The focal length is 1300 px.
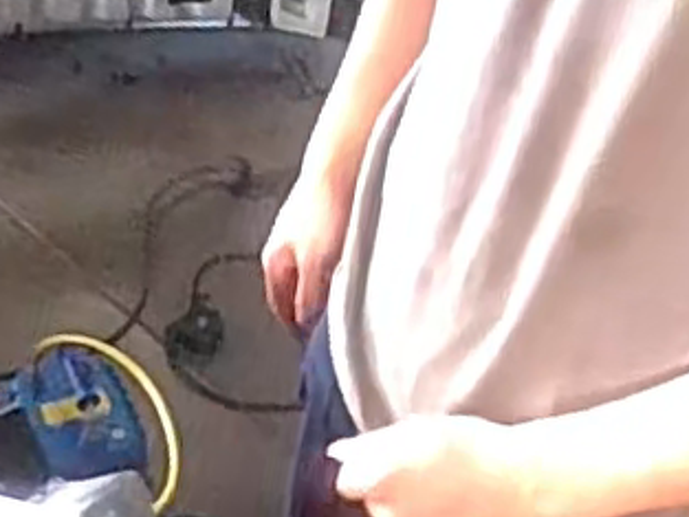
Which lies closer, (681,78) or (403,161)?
(681,78)

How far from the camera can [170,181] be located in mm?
2197

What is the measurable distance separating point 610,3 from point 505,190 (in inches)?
4.89

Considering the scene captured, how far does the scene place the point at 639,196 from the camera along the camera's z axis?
641 millimetres

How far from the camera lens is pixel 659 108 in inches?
23.96

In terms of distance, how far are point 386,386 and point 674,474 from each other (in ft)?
0.76

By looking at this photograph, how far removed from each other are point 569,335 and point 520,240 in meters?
0.06

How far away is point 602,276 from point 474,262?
0.08 metres

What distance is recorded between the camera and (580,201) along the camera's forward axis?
0.66 meters

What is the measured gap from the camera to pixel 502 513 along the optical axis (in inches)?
27.76

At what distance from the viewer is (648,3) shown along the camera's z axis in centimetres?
59.2

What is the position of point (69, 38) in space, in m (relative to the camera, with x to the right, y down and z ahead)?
(-0.486, -0.389, 2.262)

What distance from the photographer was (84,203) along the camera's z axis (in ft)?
6.95

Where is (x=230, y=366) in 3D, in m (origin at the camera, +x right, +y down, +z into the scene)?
(-0.171, 0.161, 1.925)

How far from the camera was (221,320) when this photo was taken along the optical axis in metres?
1.93

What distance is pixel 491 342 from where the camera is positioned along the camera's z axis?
73.5 centimetres

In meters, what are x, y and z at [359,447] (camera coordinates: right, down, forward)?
(0.009, 0.108, 0.743)

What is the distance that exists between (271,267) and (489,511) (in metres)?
0.37

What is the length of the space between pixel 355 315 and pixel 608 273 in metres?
0.23
